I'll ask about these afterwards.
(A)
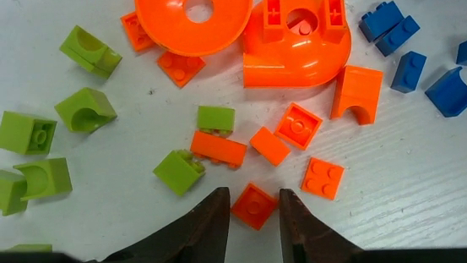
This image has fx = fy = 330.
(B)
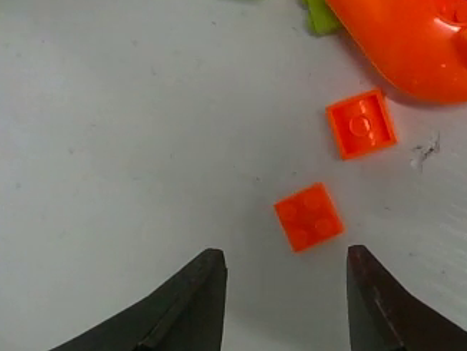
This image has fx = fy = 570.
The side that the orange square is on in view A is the right.
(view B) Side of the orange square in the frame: right.
